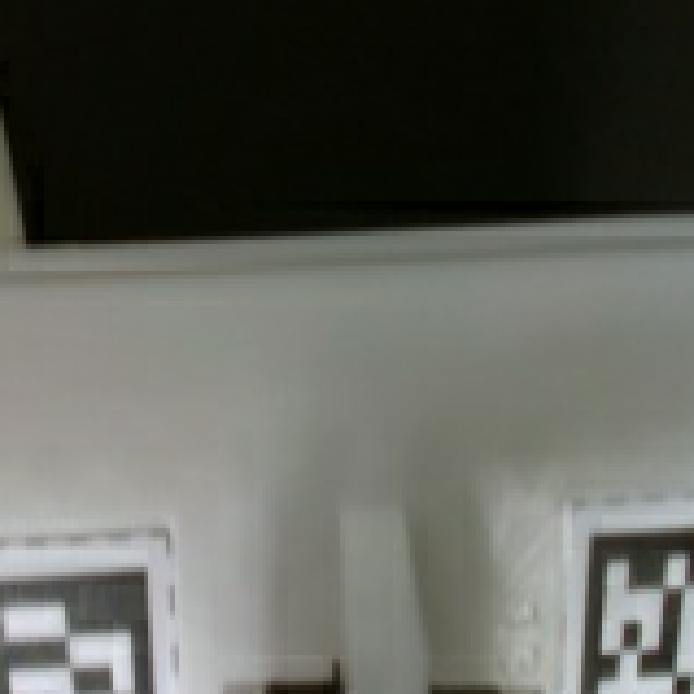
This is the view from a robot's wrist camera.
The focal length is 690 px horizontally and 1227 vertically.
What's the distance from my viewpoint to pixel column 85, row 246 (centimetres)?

13.2

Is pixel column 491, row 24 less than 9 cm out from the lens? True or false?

False.

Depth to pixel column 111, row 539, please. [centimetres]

7.9

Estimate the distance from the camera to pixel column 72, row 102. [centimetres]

12.8

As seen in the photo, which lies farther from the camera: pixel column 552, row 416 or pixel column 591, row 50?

pixel column 591, row 50

